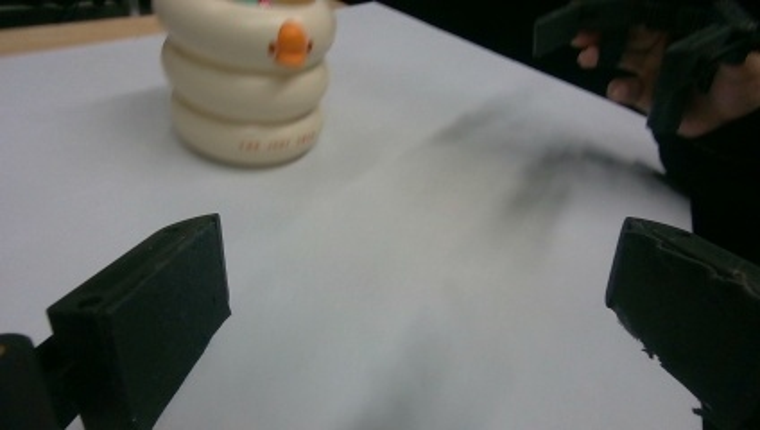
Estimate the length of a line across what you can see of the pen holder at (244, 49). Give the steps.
Real size ~ 9.1 cm
Opposite edges: (171, 83), (327, 83)
Apparent size = 327 - 171 = 156 px
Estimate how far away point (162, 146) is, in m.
0.258
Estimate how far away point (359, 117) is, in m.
0.345
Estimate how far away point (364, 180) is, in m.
0.280
